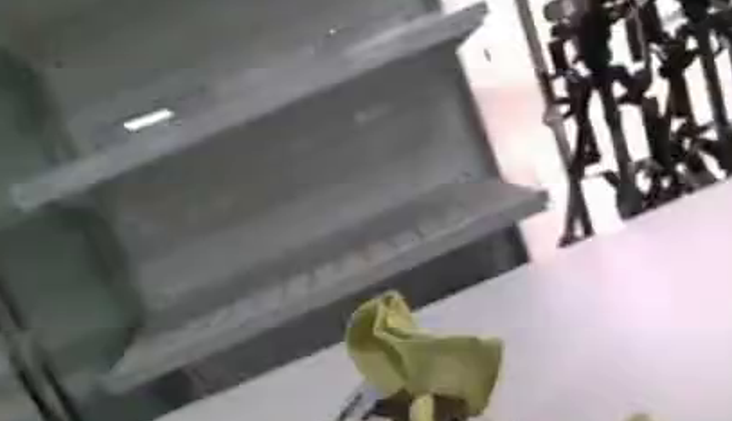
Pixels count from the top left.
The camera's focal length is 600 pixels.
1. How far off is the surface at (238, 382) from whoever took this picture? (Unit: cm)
145.2 centimeters.
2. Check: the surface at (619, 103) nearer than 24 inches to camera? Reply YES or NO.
NO.
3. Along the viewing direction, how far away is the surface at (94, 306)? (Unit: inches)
48.7 inches.
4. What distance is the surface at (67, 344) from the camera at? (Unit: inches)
42.3 inches.
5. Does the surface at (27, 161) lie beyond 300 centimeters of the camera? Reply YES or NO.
NO.
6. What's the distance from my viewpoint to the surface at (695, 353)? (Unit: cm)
37.7 centimeters.
